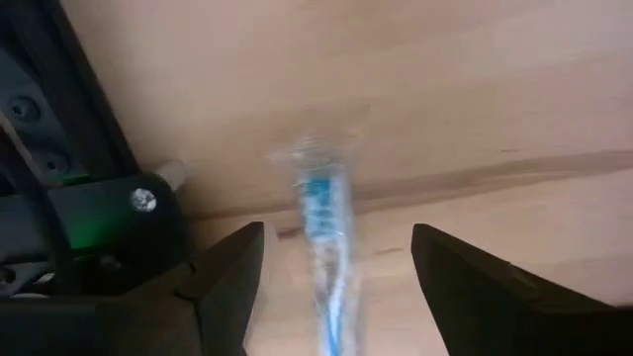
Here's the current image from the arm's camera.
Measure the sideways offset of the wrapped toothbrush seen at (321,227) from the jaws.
Left: 0.7cm.
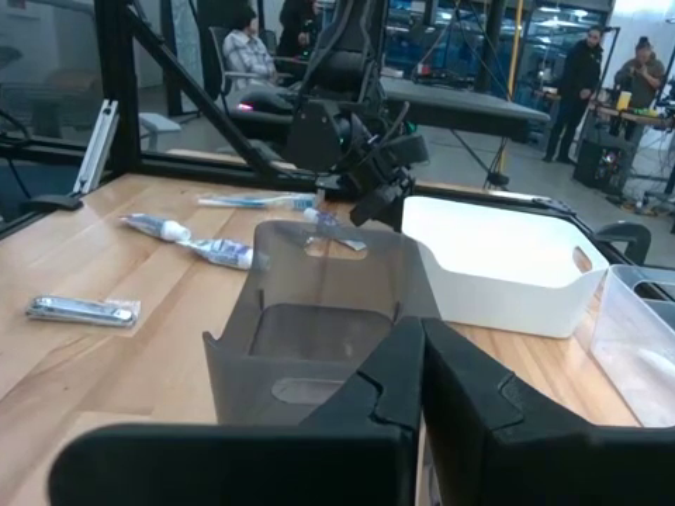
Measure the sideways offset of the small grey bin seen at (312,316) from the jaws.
Left: 7.6cm.
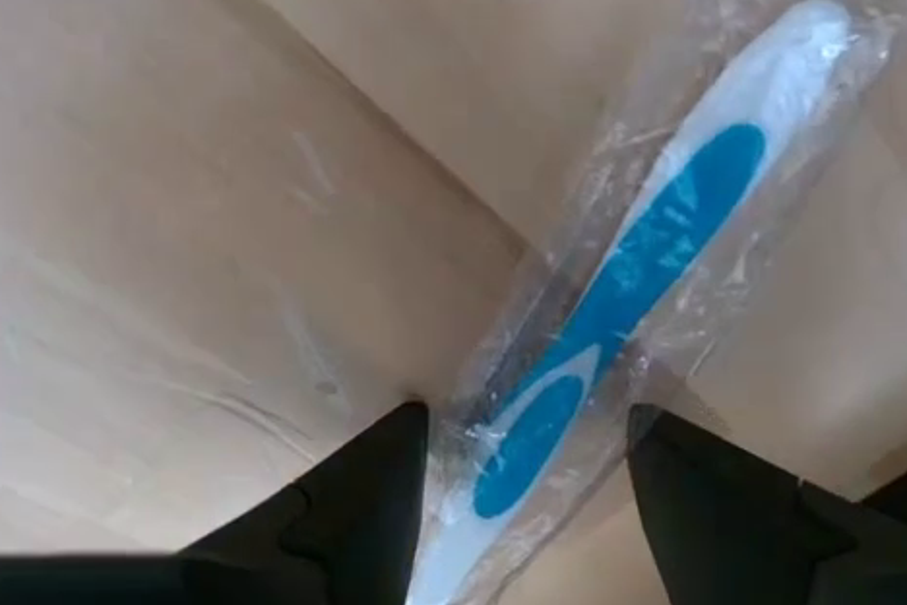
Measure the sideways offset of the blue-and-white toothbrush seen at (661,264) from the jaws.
Right: 1.6cm.
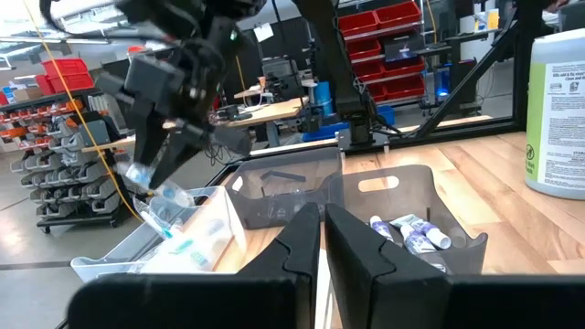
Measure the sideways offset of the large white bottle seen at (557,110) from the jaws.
Right: 32.6cm.
